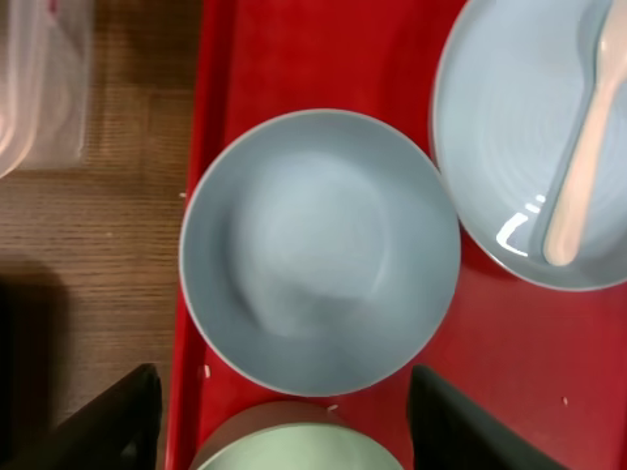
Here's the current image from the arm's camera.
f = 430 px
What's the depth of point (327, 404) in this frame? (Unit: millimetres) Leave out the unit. 231
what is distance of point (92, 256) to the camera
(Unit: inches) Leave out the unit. 7.8
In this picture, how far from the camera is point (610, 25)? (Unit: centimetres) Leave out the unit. 24.3
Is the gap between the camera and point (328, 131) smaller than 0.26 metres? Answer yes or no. yes
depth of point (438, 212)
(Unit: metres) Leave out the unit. 0.193
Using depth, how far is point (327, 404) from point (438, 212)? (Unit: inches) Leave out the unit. 4.7
